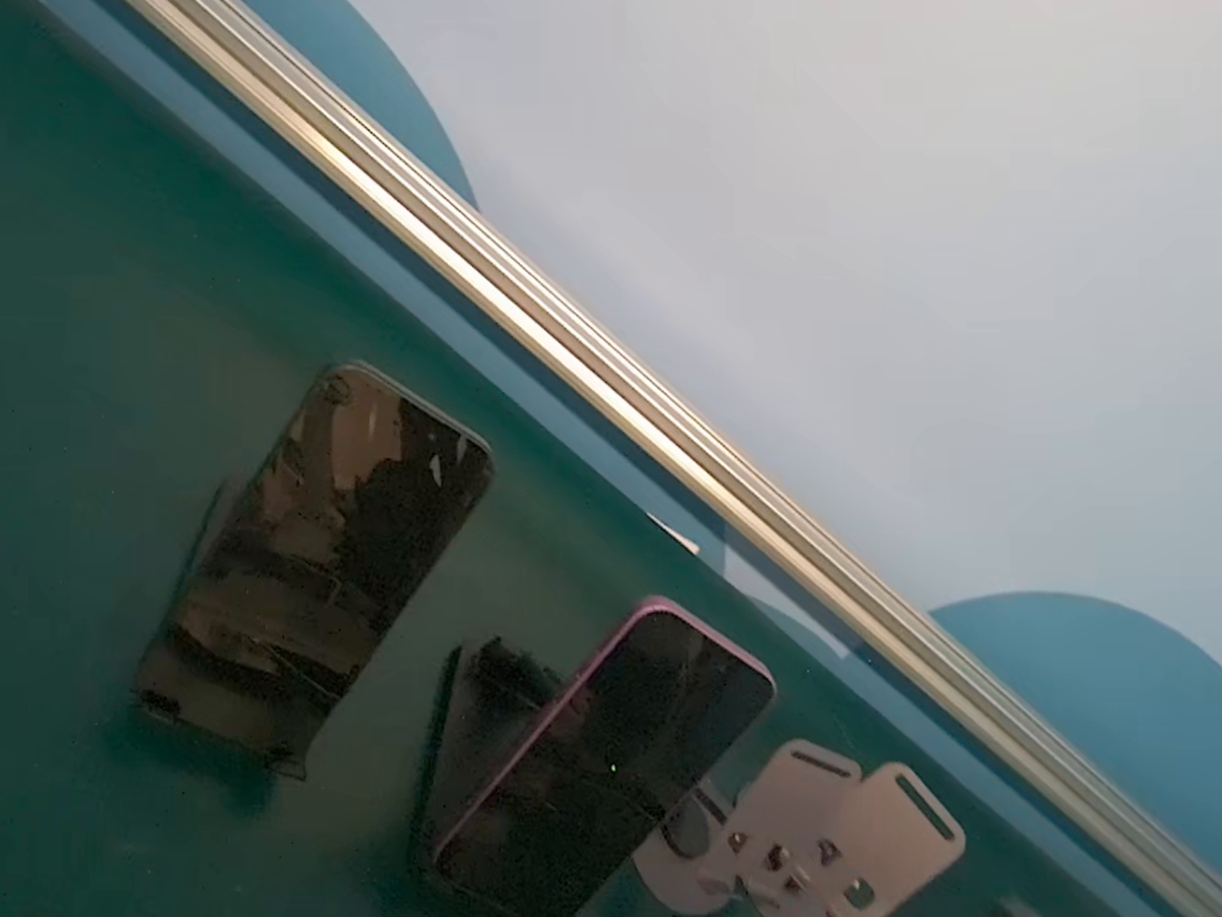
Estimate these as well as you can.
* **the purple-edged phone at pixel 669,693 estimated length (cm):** 14
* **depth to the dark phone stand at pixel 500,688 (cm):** 45
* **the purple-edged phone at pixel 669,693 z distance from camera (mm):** 337
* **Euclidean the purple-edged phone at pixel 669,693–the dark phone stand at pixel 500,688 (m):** 0.13
